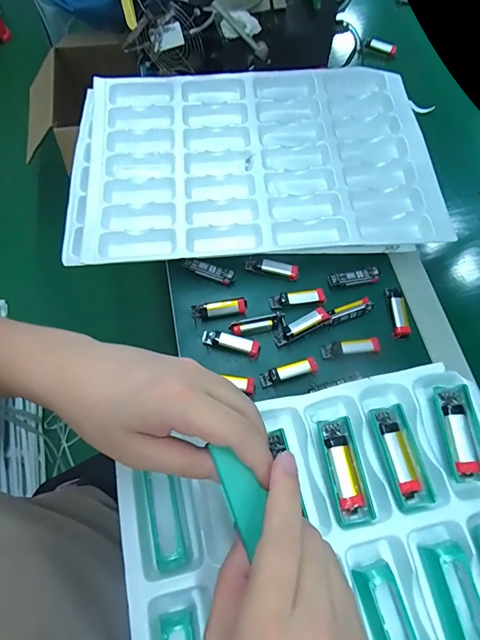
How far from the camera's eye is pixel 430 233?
0.490 metres

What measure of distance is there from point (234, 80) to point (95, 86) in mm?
212

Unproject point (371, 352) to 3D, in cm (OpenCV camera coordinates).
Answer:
(15.9, 4.0, 46.6)

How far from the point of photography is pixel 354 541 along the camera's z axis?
293 millimetres

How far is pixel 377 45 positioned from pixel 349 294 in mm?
541

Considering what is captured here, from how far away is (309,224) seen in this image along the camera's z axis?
19.52 inches

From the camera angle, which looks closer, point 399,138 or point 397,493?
point 397,493

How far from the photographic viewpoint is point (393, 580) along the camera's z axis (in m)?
0.301

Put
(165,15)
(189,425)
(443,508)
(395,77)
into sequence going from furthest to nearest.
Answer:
1. (395,77)
2. (165,15)
3. (443,508)
4. (189,425)

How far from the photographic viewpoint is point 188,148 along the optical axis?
54.8 cm

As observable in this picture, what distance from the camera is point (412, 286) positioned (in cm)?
50.2

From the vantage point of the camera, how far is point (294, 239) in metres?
0.504

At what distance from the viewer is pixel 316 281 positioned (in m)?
0.503

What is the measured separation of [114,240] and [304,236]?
24.4 centimetres

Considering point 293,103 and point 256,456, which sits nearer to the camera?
point 256,456

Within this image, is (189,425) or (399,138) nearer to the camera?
(189,425)

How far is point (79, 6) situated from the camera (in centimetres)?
132.1

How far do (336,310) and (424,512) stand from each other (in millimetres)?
238

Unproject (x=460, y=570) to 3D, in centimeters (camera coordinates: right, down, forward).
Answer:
(16.9, 19.3, 29.6)

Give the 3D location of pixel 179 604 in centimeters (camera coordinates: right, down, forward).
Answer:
(-4.5, 21.3, 28.7)

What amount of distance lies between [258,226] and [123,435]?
0.341m

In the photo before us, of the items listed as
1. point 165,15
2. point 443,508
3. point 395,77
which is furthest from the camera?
point 395,77

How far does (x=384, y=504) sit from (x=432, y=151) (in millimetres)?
554
